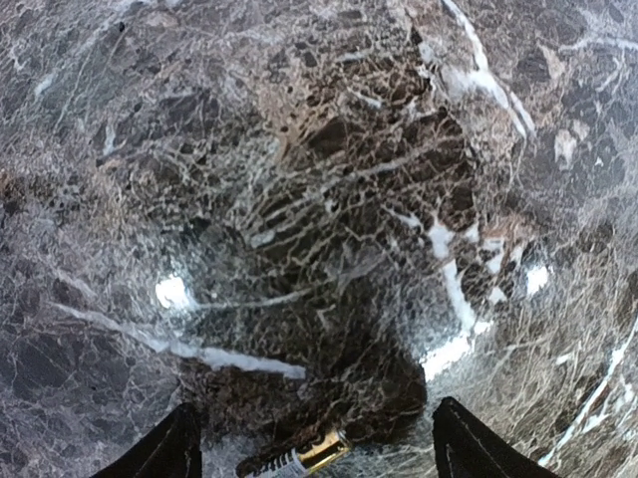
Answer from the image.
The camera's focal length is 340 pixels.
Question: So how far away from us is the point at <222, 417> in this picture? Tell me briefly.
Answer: Depth: 9.6 centimetres.

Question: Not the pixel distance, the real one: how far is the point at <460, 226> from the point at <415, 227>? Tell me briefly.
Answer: approx 1.5 centimetres

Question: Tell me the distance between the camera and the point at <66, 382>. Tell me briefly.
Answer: Its depth is about 9.2 centimetres.

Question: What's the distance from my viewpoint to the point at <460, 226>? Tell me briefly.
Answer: The camera is 9.9 centimetres from the point at <460, 226>.

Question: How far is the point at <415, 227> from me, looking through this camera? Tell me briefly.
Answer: Close to 9.8 centimetres.

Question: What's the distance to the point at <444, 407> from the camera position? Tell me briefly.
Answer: The depth is 8.7 centimetres.

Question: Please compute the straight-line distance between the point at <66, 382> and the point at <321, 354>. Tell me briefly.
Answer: The distance is about 9.1 centimetres.

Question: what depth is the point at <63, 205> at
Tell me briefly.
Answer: The depth is 9.0 centimetres.

